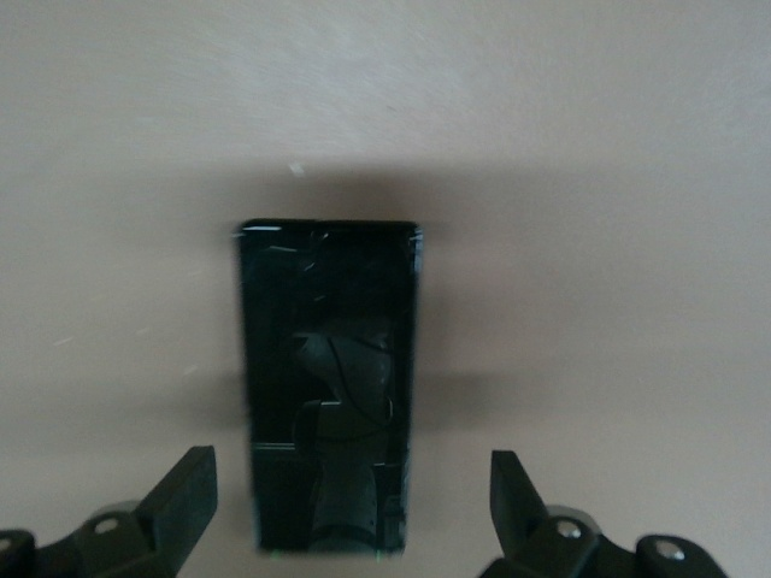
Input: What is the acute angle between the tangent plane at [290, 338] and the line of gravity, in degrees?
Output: 86
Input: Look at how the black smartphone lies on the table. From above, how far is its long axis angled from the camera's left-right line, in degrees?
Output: 88
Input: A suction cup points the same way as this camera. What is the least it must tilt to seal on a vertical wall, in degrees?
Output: 73
